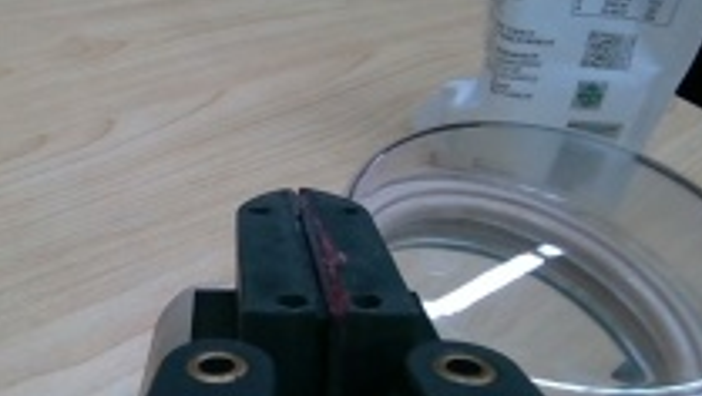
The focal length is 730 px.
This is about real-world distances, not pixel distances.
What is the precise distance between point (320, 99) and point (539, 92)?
11.5 centimetres

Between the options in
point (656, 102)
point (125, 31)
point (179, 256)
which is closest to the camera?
point (179, 256)

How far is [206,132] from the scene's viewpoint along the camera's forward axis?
0.330 m

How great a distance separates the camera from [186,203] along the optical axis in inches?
11.26

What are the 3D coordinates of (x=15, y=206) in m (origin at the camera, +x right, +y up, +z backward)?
(-0.126, -0.003, -0.257)

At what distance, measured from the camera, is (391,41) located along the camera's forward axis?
1.505 ft

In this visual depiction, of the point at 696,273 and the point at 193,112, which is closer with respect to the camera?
the point at 696,273

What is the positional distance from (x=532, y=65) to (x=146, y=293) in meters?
0.176

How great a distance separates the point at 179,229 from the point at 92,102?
94 mm

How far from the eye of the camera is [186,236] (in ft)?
0.888

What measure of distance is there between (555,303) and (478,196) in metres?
0.028

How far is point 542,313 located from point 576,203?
29 mm

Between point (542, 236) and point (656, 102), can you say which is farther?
point (656, 102)

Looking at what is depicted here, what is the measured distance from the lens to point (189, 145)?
0.317 metres

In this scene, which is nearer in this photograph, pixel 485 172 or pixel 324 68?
pixel 485 172

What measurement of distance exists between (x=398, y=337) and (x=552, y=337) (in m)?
0.082

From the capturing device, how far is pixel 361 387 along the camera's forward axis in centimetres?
8.1

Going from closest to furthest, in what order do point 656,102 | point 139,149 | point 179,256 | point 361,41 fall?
point 179,256
point 139,149
point 656,102
point 361,41

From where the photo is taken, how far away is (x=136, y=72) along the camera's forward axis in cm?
35.4

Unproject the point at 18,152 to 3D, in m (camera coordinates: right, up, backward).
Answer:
(-0.136, 0.019, -0.281)

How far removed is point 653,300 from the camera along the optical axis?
0.502 ft

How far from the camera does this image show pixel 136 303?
238 millimetres

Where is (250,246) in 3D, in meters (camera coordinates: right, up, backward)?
(-0.013, -0.006, -0.094)
